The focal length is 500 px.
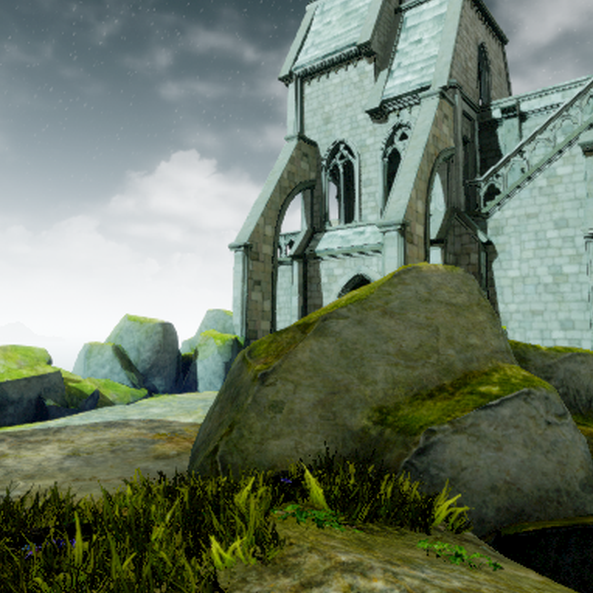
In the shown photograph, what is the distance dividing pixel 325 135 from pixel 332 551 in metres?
23.5

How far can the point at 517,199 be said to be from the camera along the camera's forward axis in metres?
19.5

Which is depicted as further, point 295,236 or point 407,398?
point 295,236

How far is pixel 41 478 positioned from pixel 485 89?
86.8 feet

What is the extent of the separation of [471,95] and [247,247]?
12797mm

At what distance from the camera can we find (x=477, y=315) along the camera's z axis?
328 inches

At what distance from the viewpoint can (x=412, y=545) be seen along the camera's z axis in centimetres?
389

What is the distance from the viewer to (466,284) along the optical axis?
8.70 m

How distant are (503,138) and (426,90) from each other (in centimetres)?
421

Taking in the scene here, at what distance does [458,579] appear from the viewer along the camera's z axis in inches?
119

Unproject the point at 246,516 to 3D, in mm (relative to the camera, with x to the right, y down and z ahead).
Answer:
(-330, 1393, 3257)

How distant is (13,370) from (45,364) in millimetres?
1042

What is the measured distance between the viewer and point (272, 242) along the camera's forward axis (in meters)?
21.8

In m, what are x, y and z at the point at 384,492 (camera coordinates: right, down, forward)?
(0.76, 1.72, 4.55)

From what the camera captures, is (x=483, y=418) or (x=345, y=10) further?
(x=345, y=10)

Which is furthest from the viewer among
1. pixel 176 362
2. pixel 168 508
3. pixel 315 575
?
pixel 176 362

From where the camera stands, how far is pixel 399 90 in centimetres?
2171

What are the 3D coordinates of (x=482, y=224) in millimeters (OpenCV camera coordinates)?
(7398, -2966, 20238)

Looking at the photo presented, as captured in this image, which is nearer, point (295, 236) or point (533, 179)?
point (533, 179)

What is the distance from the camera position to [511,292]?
19.4m

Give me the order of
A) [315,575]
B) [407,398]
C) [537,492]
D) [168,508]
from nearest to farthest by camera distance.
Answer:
[315,575], [168,508], [537,492], [407,398]

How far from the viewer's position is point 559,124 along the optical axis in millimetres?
18635

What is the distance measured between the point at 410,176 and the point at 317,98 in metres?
10.0
